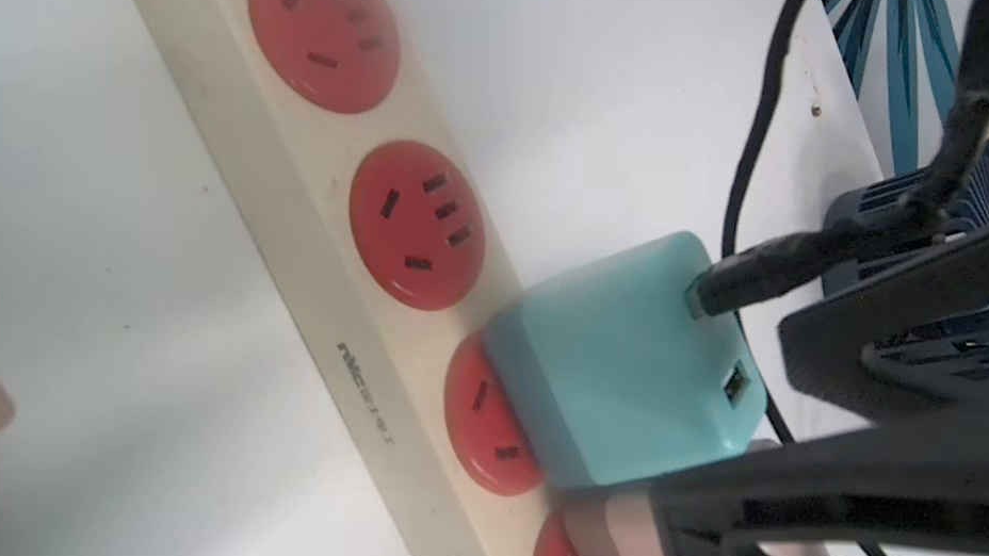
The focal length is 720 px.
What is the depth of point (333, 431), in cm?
17.0
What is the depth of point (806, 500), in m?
0.089
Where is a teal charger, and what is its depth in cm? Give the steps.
Position in the image: (634, 389)
Edge pixels: (518, 417), (739, 330)
Span in the image = sqrt((739 - 518)**2 + (417 - 330)**2) = 238 px
Real span ~ 4.9 cm
Depth = focal length * real span / span in the image = 720 * 4.9 / 238 = 14.8 cm
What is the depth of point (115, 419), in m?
0.142
